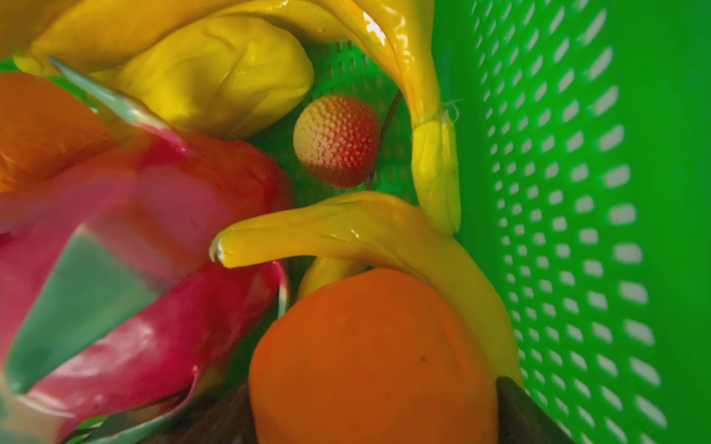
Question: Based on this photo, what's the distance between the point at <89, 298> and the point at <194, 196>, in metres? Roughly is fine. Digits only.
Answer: 0.04

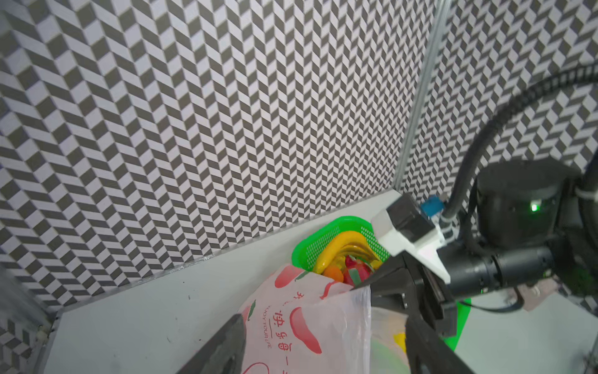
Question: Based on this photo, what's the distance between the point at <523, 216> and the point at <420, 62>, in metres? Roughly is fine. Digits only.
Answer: 0.79

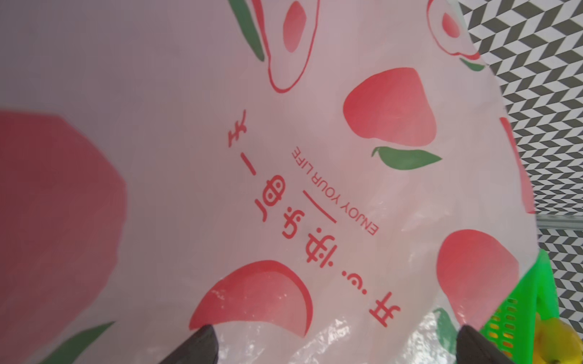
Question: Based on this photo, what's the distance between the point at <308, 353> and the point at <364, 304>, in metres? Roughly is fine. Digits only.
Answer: 0.04

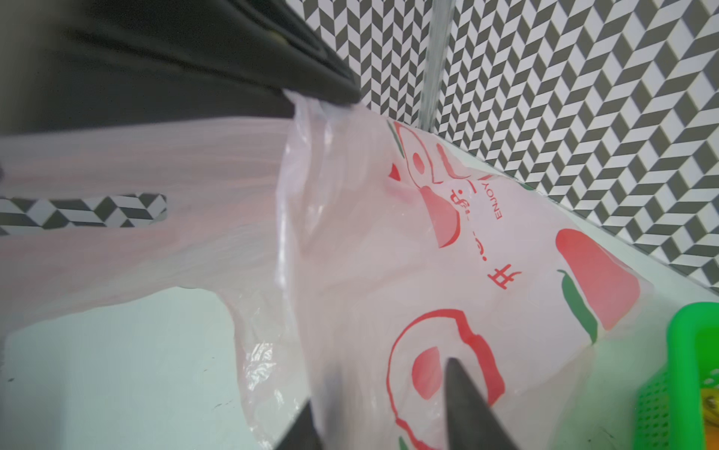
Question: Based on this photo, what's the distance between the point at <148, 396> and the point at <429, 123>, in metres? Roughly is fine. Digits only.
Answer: 0.66

